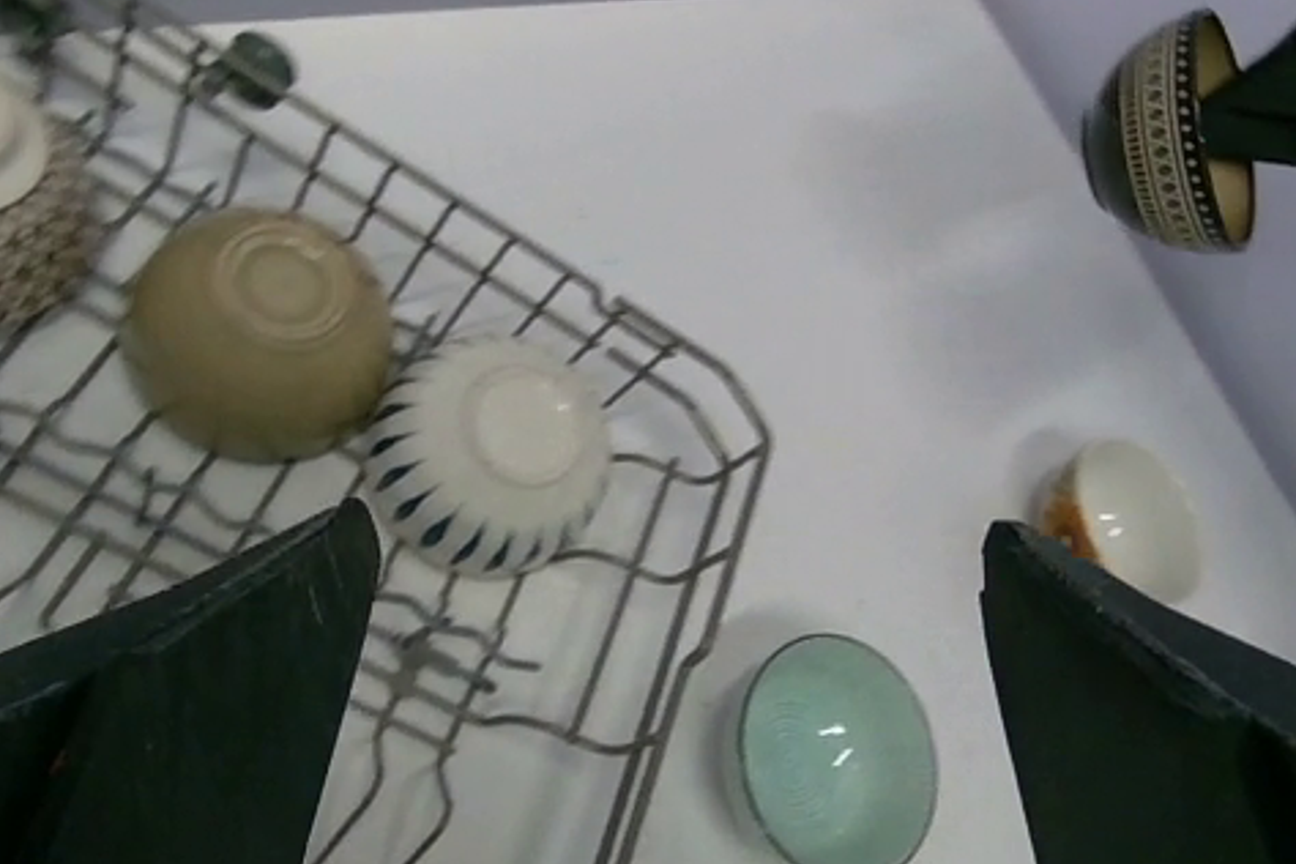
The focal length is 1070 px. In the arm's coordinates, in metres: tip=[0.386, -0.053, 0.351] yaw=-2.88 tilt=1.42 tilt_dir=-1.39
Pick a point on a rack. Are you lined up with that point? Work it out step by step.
Rack: at (20, 498)
Going straight down, the gripper lands at: (261, 833)
Gap right in the image ≈ -0.114 m
Gap up in the image ≈ 0.110 m
Image right, in the arm's axes = (cos(yaw), sin(yaw)) = (cos(-2.88), sin(-2.88)) = (-0.966, -0.259)
Image up, in the arm's axes = (-sin(yaw), cos(yaw)) = (0.259, -0.966)
Move = gap right · image right + gap up · image up = -0.114 · (-0.966, -0.259) + 0.110 · (0.259, -0.966) = (0.139, -0.077) m
Target = tip + move = (0.386, -0.053) + (0.139, -0.077) = (0.525, -0.130) m
Distance to move = √(0.139² + (-0.077)²) = 0.159 m
Lined up (within 0.02 m)? 0.159 ≥ 0.02, so no
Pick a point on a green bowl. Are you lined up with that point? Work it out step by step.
Green bowl: at (835, 747)
Going straight down, the gripper lands at: (261, 833)
Gap right in the image ≈ 0.260 m
Gap up in the image ≈ 0.061 m
Image right, in the arm's axes = (cos(yaw), sin(yaw)) = (cos(-2.88), sin(-2.88)) = (-0.966, -0.259)
Image up, in the arm's axes = (-sin(yaw), cos(yaw)) = (0.259, -0.966)
Move = gap right · image right + gap up · image up = 0.260 · (-0.966, -0.259) + 0.061 · (0.259, -0.966) = (-0.235, -0.126) m
Target = tip + move = (0.386, -0.053) + (-0.235, -0.126) = (0.151, -0.179) m
Distance to move = √((-0.235)² + (-0.126)²) = 0.267 m
Lined up (within 0.02 m)? 0.267 ≥ 0.02, so no
